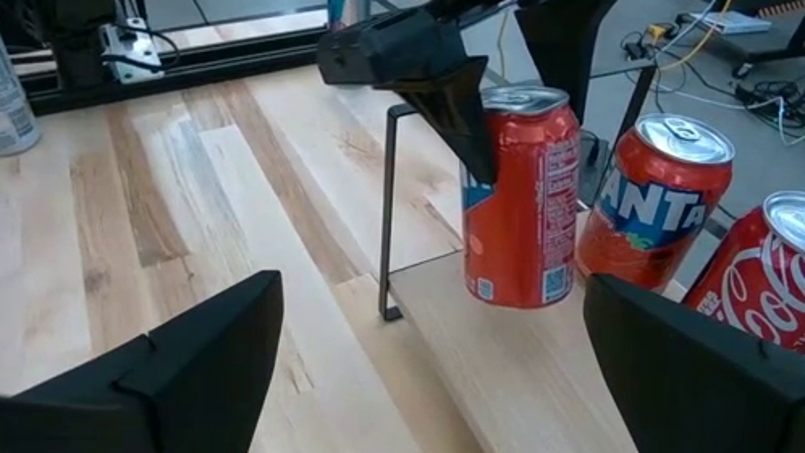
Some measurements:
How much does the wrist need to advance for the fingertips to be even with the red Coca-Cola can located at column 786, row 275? 0.134 meters.
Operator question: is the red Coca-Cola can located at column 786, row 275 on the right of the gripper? Yes.
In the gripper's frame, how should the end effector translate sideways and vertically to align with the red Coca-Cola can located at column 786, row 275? 0.186 meters to the right, 0.068 meters down.
